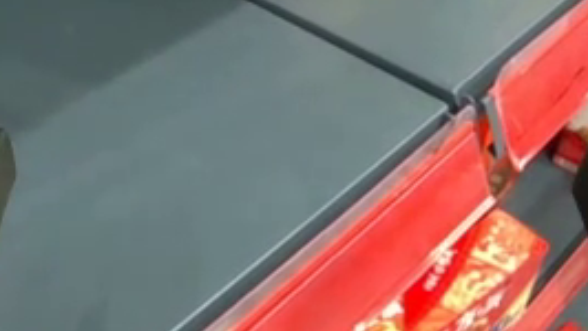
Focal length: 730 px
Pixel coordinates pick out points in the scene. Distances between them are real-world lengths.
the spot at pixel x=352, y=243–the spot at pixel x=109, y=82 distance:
122 mm
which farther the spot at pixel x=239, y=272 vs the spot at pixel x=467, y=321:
the spot at pixel x=467, y=321
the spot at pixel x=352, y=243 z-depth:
265 mm
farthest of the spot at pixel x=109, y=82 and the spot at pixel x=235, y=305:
the spot at pixel x=109, y=82
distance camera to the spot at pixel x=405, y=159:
281 mm
